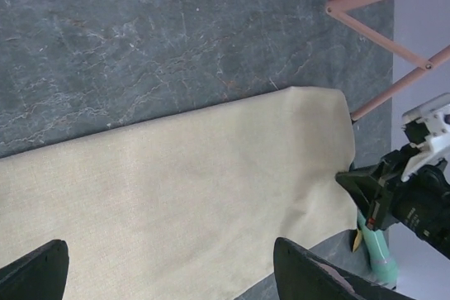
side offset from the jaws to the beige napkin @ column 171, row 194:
0.1 centimetres right
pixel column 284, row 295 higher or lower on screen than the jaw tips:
lower
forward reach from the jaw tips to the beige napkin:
16.5 centimetres
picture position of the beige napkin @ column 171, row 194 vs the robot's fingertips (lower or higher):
higher
